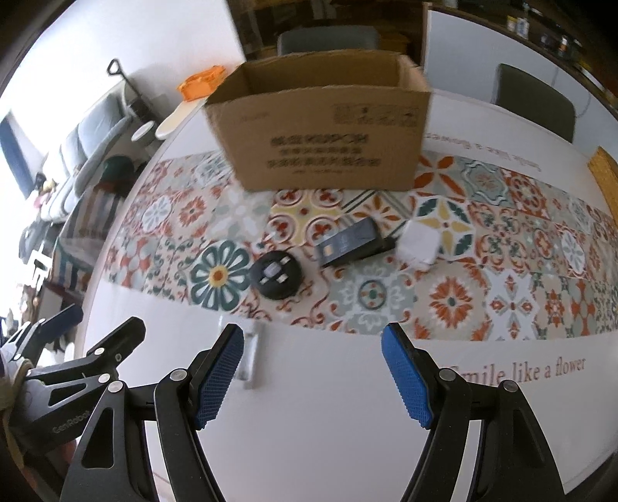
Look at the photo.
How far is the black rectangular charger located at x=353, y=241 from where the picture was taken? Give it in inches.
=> Maybe 8.8 inches.
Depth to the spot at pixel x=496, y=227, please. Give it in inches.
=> That's 9.9 inches.
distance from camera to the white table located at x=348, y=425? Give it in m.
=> Roughly 0.192 meters.
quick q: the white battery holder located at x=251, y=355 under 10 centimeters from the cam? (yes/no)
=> no
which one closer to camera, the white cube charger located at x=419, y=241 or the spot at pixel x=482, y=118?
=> The white cube charger located at x=419, y=241, I think.
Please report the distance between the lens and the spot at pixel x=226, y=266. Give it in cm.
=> I'd say 28.1 centimeters.
